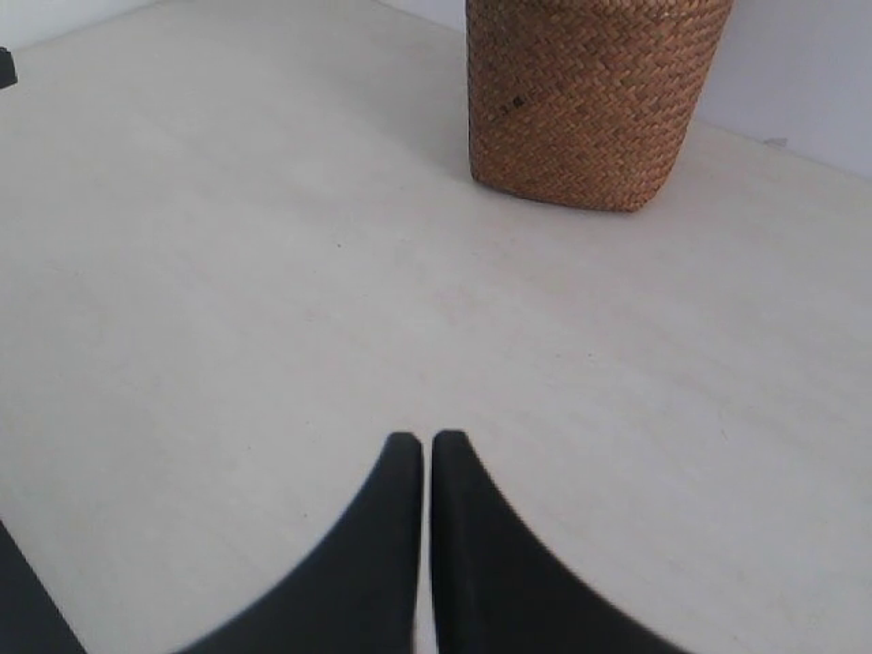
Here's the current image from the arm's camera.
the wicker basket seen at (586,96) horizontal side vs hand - right
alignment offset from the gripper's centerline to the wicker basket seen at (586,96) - 11.7 centimetres to the right, then 3.9 centimetres up
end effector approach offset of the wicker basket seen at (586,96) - 41.1 centimetres
